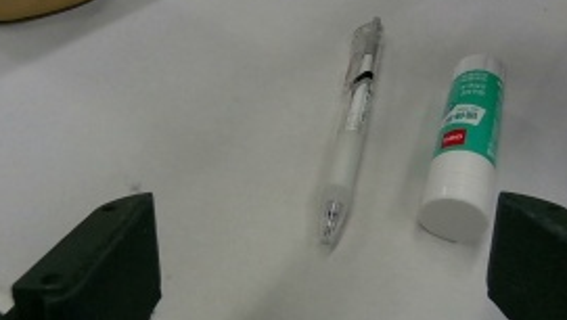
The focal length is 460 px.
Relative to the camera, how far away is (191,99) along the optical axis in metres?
0.21

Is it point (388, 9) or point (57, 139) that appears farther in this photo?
point (388, 9)

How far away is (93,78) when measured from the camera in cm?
21.0

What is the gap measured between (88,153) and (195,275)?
6.9cm

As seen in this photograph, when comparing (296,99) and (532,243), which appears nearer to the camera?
(532,243)

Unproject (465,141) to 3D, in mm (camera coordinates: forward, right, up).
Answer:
(180, 72, 7)

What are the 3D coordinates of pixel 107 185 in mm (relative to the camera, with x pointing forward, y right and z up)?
(175, -67, -10)

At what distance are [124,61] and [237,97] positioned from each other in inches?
2.25

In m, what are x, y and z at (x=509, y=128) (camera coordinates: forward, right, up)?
(0.227, 0.114, 0.016)

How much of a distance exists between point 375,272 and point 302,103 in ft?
0.30

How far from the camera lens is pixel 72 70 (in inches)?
8.34

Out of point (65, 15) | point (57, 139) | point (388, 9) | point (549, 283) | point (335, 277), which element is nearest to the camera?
point (549, 283)

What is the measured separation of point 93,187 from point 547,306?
153 mm

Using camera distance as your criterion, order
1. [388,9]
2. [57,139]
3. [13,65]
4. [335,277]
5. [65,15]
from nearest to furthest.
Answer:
1. [335,277]
2. [57,139]
3. [13,65]
4. [65,15]
5. [388,9]

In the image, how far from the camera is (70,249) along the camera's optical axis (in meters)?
0.07

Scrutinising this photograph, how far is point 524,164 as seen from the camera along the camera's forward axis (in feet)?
0.70

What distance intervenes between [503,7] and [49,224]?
0.30 m

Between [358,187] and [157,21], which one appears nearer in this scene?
[358,187]

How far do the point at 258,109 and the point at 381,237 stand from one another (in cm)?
8.1

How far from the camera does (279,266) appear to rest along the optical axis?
0.531 ft

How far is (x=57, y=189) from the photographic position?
0.17m

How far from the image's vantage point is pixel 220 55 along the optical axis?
0.23 m

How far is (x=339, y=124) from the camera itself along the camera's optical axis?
20.5cm
